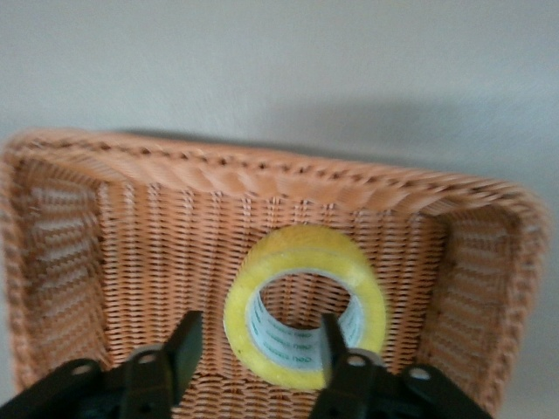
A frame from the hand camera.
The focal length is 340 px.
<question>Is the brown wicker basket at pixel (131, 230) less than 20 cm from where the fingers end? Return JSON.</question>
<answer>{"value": true}</answer>
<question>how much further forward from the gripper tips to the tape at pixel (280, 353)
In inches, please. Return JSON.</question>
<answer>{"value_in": 3.1}</answer>
